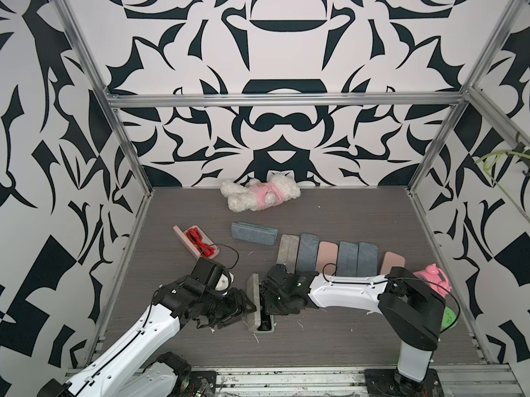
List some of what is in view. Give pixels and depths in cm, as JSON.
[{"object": "grey case white glasses", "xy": [308, 242], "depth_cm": 101.2}, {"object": "teal case yellow glasses", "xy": [288, 248], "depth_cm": 99.5}, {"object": "empty grey teal case", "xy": [249, 232], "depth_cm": 99.9}, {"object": "pink case thin glasses", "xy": [327, 251], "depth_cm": 99.4}, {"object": "white pink plush toy", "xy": [252, 196], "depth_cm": 107.1}]
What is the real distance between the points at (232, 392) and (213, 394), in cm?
4.9
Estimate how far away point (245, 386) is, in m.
0.765
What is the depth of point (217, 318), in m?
0.674
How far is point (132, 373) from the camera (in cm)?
46.8
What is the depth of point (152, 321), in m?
0.506
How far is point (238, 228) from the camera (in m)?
0.999
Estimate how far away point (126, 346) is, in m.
0.464
